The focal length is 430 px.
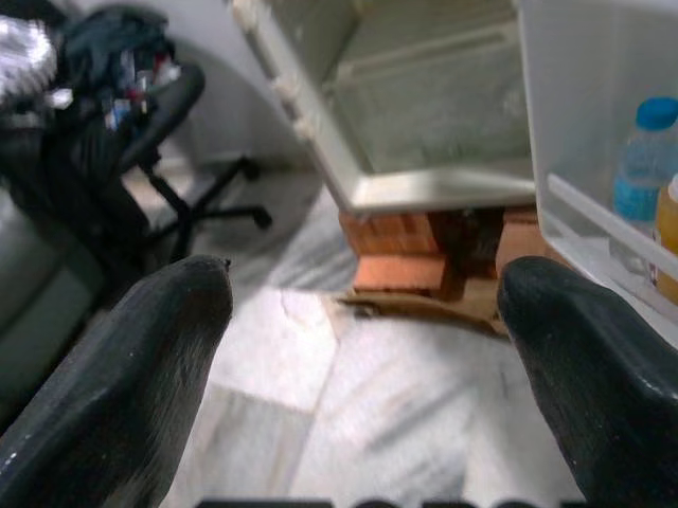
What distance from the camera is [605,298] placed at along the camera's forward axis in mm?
70

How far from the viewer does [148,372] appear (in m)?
0.063

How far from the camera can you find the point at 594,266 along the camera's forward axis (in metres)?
0.523

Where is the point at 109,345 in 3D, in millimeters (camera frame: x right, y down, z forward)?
(-34, 13, 62)

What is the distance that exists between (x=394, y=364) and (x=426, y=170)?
1.320ft

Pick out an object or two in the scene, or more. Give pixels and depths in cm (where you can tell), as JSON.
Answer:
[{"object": "office chair", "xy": [184, 212]}, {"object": "blue-capped bottle", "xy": [645, 153], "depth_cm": 43.2}]

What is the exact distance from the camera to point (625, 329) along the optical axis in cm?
6.4

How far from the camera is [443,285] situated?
2.964 feet

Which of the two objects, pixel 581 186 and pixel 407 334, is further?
pixel 407 334

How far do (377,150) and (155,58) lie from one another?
68.4cm

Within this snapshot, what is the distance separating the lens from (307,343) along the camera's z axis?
39.87 inches

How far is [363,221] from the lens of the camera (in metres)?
0.932

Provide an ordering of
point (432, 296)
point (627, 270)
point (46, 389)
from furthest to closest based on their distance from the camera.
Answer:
point (432, 296), point (627, 270), point (46, 389)

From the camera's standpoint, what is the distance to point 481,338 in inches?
33.70

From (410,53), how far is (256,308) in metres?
0.740

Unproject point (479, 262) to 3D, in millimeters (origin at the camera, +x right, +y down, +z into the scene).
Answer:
(306, 16, 957)

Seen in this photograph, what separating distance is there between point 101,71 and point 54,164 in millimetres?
276
